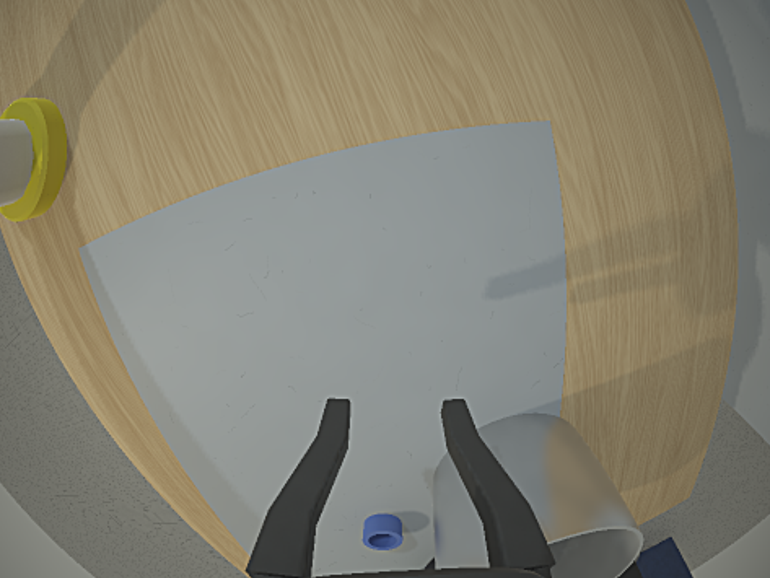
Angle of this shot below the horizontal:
72 degrees
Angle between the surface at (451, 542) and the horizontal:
89 degrees
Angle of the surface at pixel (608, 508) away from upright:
1 degree
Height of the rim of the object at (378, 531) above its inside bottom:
0.6 in
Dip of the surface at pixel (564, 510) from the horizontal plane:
90 degrees
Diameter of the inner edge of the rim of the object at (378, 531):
0.9 in
